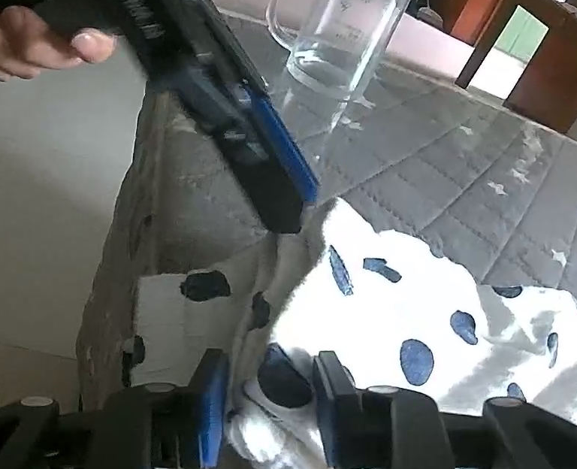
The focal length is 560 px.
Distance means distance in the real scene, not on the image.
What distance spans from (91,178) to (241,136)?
143.2 cm

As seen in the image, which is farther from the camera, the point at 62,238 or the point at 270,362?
the point at 62,238

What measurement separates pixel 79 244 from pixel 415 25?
3902 millimetres

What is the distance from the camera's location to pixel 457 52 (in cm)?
414.6

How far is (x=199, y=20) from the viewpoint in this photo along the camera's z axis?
206 millimetres

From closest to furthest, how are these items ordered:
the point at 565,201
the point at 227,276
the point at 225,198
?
1. the point at 227,276
2. the point at 225,198
3. the point at 565,201

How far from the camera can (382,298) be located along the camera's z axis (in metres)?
0.21

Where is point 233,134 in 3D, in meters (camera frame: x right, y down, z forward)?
(-0.023, -0.041, 0.226)

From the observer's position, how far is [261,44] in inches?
21.58

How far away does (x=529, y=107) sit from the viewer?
3345mm

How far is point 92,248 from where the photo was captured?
1348 millimetres

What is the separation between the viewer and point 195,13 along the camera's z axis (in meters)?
0.21

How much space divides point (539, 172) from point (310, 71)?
1.015ft

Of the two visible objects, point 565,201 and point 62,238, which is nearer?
point 565,201

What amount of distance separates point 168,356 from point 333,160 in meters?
0.28

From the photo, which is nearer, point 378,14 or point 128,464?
point 128,464

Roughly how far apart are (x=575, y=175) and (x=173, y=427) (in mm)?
717

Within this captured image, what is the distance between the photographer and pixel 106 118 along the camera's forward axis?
70.62 inches

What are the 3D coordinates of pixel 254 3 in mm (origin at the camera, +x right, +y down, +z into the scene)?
(-202, -1397, 3173)

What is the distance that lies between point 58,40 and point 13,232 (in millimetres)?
1185

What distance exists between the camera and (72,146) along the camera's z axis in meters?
1.61

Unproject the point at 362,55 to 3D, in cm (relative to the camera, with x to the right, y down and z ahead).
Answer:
(6.9, -16.4, 49.4)

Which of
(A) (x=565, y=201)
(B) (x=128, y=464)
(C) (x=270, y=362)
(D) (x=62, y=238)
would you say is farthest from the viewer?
(D) (x=62, y=238)
